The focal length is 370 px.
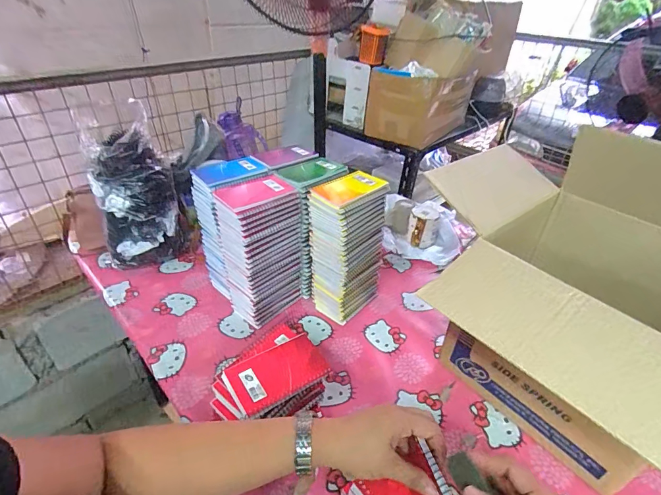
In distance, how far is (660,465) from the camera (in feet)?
1.07

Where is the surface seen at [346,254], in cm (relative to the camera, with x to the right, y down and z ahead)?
(3.1, 1.3, 70.0)

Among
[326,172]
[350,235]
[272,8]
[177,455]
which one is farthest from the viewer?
[272,8]

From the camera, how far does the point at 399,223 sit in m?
1.10

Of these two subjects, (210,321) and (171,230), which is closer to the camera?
(210,321)

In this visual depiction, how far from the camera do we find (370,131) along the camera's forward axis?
4.275 ft

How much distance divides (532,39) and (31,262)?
79.24 inches

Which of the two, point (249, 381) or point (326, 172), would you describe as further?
point (326, 172)

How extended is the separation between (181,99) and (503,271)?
1.03 metres

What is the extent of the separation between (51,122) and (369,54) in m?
0.97

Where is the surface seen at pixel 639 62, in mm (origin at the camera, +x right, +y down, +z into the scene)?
(909, -545, 1084)

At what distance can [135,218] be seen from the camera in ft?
2.75

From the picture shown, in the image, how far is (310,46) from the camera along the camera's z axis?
4.219 feet

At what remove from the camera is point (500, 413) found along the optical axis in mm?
635

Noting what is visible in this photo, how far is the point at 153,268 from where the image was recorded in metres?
0.90

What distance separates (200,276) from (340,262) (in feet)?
1.24

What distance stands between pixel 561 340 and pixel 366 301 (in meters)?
0.45

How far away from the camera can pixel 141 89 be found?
3.389 ft

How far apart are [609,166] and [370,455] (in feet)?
1.97

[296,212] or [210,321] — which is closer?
[296,212]

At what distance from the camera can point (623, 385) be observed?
37.9cm

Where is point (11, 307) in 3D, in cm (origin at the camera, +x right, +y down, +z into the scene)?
(-87.6, 16.4, 101.3)

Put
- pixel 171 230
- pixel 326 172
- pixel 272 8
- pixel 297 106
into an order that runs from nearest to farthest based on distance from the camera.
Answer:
pixel 326 172 < pixel 171 230 < pixel 272 8 < pixel 297 106
